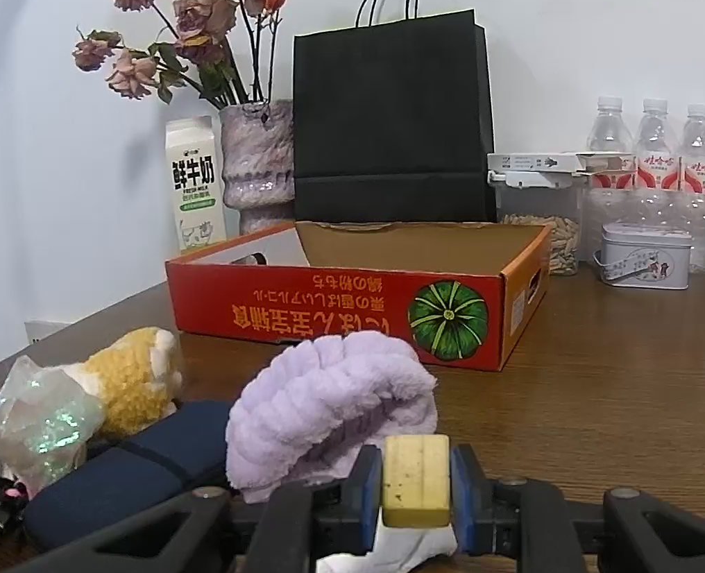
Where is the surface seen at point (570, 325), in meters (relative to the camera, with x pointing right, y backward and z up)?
(0.189, -0.421, -0.032)

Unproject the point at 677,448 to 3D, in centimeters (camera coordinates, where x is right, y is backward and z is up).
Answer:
(17.5, -22.9, -8.6)

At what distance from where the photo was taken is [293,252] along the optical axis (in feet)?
2.14

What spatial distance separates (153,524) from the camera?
76 millimetres

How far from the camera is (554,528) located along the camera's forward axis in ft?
0.23

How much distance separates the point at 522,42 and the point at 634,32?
0.16m

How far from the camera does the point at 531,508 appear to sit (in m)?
0.08

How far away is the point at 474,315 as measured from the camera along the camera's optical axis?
0.34m

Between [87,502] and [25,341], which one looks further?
[25,341]

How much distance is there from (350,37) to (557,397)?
515mm

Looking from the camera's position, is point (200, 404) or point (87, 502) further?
point (200, 404)

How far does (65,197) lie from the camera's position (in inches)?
40.91

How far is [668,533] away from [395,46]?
61.9cm

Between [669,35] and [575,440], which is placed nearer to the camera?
[575,440]

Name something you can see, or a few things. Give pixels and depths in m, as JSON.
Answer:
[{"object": "open red cardboard box", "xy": [338, 311], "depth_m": 0.394}, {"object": "black paper bag", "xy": [394, 121], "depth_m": 0.609}, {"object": "milk carton", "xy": [196, 183], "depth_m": 0.695}, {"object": "tin", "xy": [644, 256], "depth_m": 0.506}, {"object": "small yellow block", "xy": [416, 471], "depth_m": 0.113}, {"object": "white sock", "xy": [387, 565], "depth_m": 0.170}]

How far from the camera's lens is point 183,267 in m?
0.46

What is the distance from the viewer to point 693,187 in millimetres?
532

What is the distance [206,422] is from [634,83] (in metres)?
0.65
